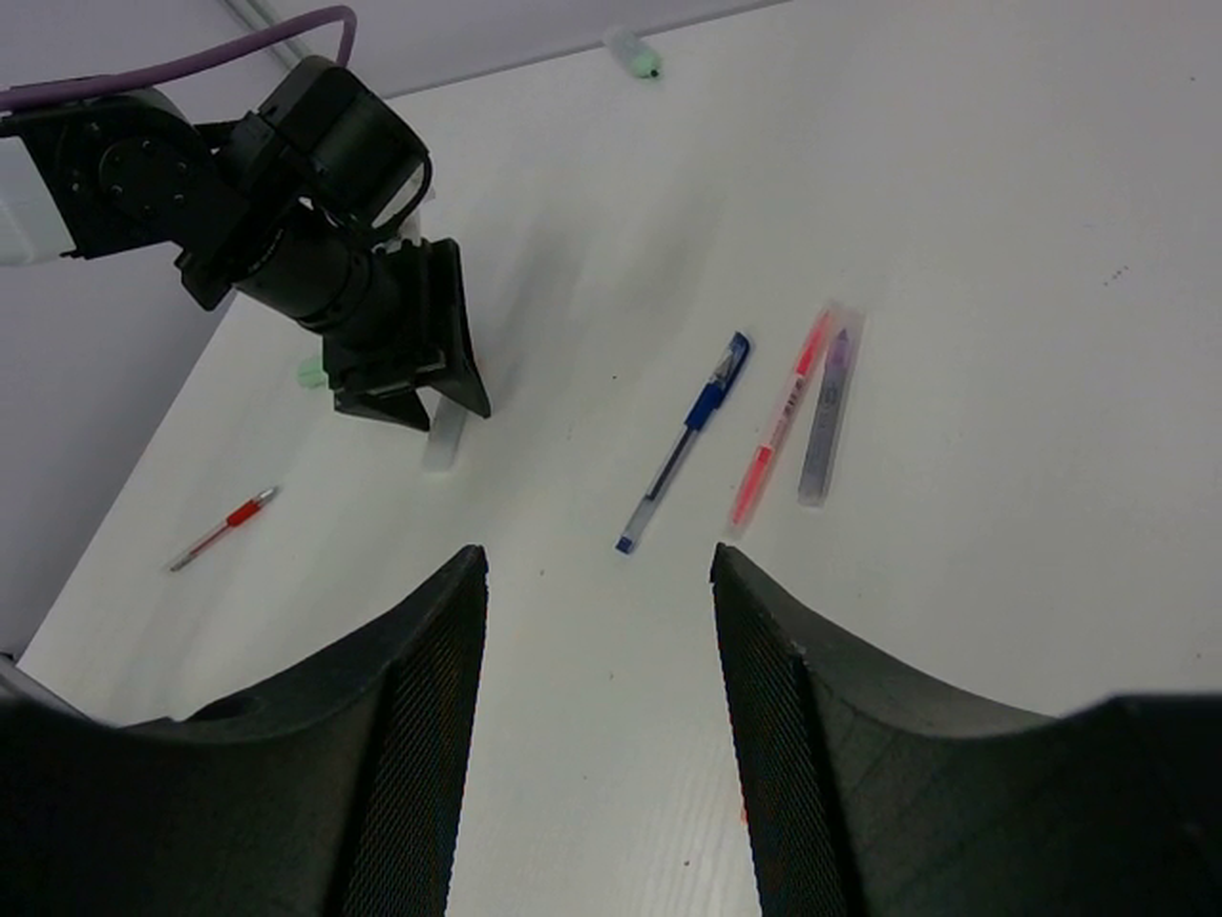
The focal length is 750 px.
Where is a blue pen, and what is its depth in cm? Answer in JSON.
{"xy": [732, 362], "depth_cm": 44.7}
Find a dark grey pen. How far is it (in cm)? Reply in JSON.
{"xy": [821, 447], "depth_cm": 39.4}
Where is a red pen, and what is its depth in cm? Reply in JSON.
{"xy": [260, 497], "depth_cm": 62.0}
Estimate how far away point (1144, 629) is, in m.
0.296
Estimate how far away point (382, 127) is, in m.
0.362
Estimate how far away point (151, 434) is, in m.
0.819
